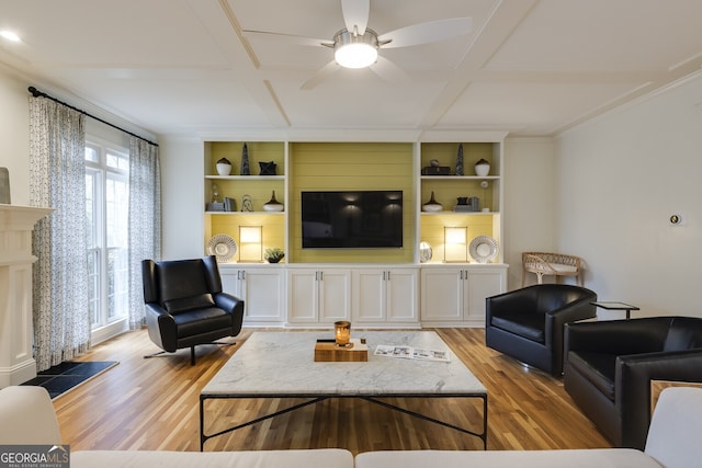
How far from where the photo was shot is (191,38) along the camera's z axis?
2477 millimetres

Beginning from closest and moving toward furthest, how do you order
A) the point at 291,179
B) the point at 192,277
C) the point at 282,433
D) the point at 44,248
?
the point at 282,433
the point at 44,248
the point at 192,277
the point at 291,179

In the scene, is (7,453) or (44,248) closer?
(7,453)

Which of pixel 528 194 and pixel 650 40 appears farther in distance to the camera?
pixel 528 194

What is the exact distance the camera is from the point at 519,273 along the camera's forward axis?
5.08m

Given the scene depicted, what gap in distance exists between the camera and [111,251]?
14.1 ft

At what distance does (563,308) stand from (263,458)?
109 inches

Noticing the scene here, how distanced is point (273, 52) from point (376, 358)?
237 centimetres

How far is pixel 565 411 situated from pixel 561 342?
0.60m

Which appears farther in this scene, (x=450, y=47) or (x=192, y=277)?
(x=192, y=277)

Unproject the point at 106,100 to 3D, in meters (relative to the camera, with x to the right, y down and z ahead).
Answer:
(-2.55, -1.40, 3.68)

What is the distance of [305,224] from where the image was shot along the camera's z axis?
4.84 meters

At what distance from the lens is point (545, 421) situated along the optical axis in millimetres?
2418

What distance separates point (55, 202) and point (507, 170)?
5343 millimetres

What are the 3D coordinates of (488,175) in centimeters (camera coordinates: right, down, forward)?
(193, -82, 495)

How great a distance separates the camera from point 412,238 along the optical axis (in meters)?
5.04

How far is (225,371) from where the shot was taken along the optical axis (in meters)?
2.25

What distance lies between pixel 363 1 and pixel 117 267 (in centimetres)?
433

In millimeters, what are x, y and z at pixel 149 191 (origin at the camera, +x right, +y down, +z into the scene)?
(-2737, -582, 4789)

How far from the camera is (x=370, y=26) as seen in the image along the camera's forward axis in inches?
94.2

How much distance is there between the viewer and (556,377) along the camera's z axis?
314cm

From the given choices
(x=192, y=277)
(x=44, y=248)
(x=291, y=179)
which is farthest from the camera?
(x=291, y=179)

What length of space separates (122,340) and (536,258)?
5270mm
